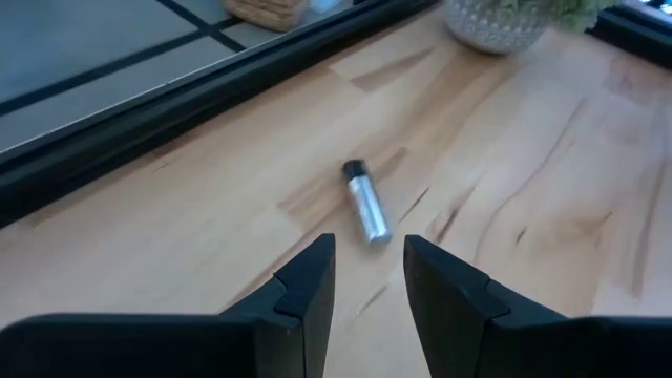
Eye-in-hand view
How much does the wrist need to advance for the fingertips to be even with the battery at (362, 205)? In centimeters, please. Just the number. 6.3
